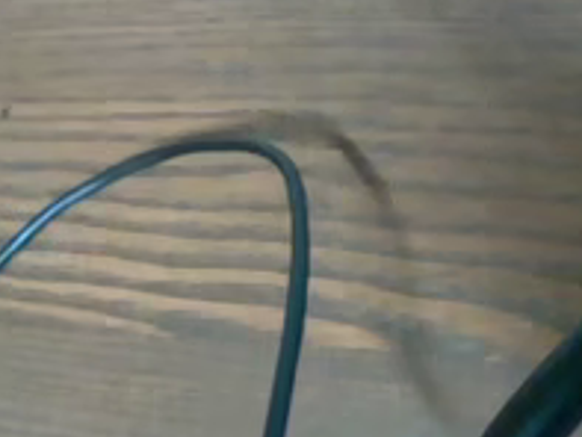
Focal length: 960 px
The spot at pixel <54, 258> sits 33.4 cm from the camera.
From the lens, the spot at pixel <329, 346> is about 28.9 cm away.
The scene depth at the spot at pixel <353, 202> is 30.0 cm.
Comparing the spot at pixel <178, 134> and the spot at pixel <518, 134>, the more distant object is the spot at pixel <178, 134>.
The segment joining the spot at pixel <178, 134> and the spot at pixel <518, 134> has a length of 11.6 cm.
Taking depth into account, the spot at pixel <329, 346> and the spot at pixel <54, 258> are 10.4 cm apart.
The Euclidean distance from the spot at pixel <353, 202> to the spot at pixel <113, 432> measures 10.3 cm.
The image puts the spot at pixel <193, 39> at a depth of 34.0 cm.
